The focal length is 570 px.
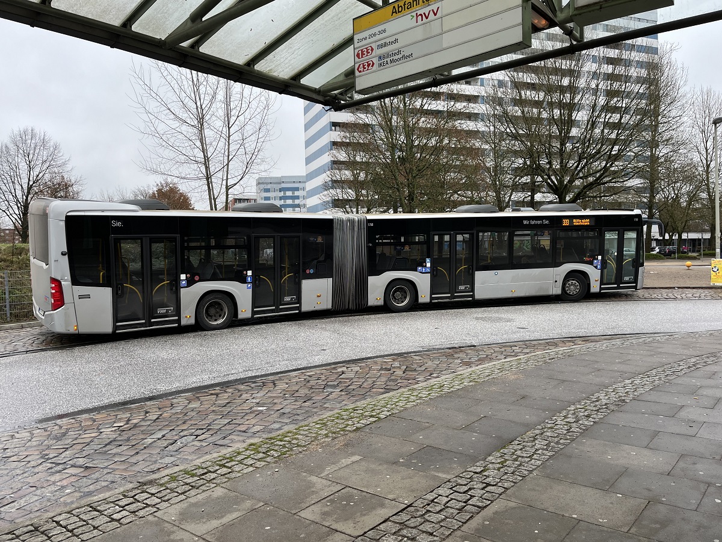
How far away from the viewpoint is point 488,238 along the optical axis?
17359 mm

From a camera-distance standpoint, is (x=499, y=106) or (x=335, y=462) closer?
(x=335, y=462)

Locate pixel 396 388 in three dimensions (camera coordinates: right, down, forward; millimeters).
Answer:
(475, 1580, 7633)

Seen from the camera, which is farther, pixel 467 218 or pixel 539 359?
pixel 467 218

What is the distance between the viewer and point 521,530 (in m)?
3.70

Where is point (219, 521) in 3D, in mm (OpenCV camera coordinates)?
(-981, 1742, 3930)

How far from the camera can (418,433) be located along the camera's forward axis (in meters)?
5.65

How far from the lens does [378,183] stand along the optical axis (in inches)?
1077

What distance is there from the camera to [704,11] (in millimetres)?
4910

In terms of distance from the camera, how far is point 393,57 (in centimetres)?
617

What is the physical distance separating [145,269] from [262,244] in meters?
2.98

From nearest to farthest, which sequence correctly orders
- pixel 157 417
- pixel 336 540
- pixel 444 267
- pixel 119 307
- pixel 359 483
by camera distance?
pixel 336 540 → pixel 359 483 → pixel 157 417 → pixel 119 307 → pixel 444 267

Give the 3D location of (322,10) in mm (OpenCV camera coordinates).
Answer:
(-498, -3340, 7258)

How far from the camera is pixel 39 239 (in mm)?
12023

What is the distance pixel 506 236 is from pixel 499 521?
1443 centimetres

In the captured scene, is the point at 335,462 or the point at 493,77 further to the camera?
the point at 493,77

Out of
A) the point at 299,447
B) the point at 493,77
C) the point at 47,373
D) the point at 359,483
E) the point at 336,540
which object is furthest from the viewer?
the point at 493,77

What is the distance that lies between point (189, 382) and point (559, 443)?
543 cm

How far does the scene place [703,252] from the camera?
2233 inches

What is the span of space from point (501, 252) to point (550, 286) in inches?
84.1

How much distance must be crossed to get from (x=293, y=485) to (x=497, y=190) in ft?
92.7

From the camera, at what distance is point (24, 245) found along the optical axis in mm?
20422

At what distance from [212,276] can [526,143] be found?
64.9 feet
